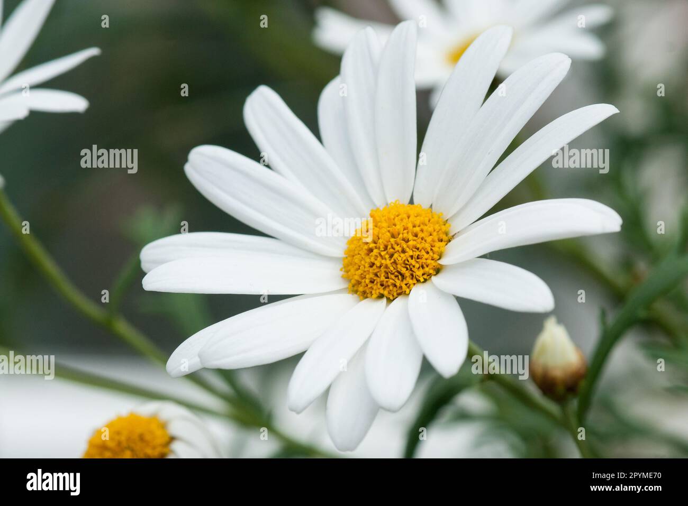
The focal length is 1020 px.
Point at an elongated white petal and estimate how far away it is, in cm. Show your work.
Position in the image: (247, 275)
Edges: (143, 279), (340, 274)
Size in the image = √((340 − 143)² + (279 − 274)²) = 197 px
Real size ≈ 2.4 cm
Depth = focal length × real size / size in the image = 1020 × 2.4 / 197 = 12.4 cm
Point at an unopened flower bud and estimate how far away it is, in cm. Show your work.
Position in the image: (557, 361)
Edges: (550, 317), (563, 399)
Size in the image = √((563 − 550)² + (399 − 317)²) = 83 px
Real size ≈ 1.0 cm
Depth = focal length × real size / size in the image = 1020 × 1.0 / 83 = 12.3 cm
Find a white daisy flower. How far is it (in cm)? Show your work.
Position in the image: (403, 235)
Edges: (169, 372), (568, 69)
Size in the image = √((568 − 169)² + (372 − 69)²) = 501 px
Real size ≈ 6.1 cm
Depth = focal length × real size / size in the image = 1020 × 6.1 / 501 = 12.4 cm
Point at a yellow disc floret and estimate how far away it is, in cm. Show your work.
Position in the image: (394, 251)
Edges: (349, 285), (441, 215)
Size in the image = √((441 − 349)² + (285 − 215)²) = 116 px
Real size ≈ 1.5 cm
Depth = focal length × real size / size in the image = 1020 × 1.5 / 116 = 13.2 cm
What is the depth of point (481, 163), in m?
0.12
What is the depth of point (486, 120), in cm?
11.9
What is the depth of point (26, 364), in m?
0.15
